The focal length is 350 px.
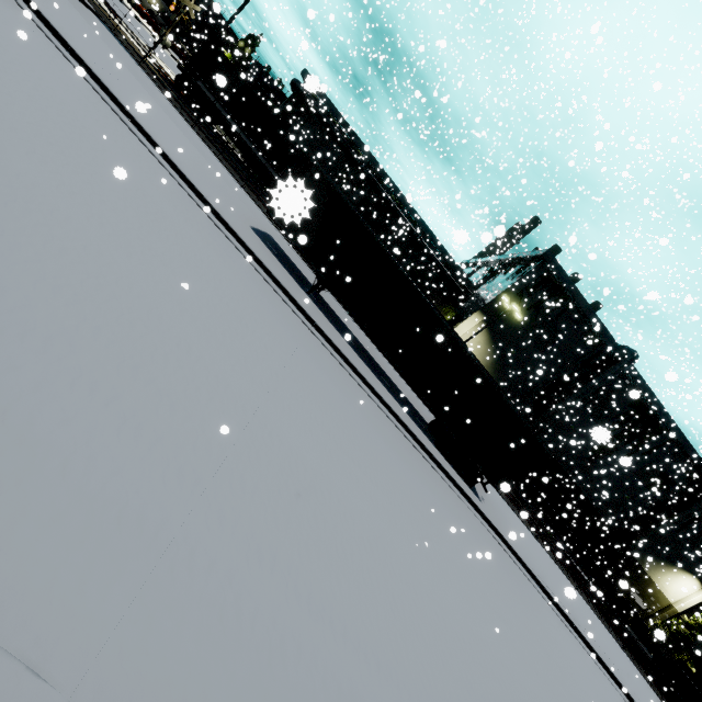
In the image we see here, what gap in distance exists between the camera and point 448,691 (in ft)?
16.9

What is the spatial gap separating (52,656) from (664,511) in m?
51.1

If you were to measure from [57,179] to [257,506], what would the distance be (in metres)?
6.09

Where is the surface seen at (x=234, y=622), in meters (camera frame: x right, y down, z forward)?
(-1.08, 2.51, 3.24)

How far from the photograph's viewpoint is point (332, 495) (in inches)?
243

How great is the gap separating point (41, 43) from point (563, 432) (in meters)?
43.0

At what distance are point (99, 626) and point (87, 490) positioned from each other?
1.02 metres

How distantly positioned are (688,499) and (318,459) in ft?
157

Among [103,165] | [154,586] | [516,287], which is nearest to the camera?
[154,586]

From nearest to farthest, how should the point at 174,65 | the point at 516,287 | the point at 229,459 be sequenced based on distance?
the point at 229,459, the point at 516,287, the point at 174,65

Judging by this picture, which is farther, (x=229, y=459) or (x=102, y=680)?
(x=229, y=459)

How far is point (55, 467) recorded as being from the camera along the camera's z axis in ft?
9.43

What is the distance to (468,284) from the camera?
137ft

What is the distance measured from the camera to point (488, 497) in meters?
17.9

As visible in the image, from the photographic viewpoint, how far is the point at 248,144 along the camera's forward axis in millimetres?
24391

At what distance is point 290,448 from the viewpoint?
6.04 m

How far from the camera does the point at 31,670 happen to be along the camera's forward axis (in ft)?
6.67

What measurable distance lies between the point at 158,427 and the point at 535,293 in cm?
3539

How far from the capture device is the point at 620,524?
37.4m

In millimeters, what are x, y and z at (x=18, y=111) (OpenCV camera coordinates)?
(-5787, -4166, 6102)

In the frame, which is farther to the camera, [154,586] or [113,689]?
[154,586]

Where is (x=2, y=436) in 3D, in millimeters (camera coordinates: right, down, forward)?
(-2707, 661, 2729)
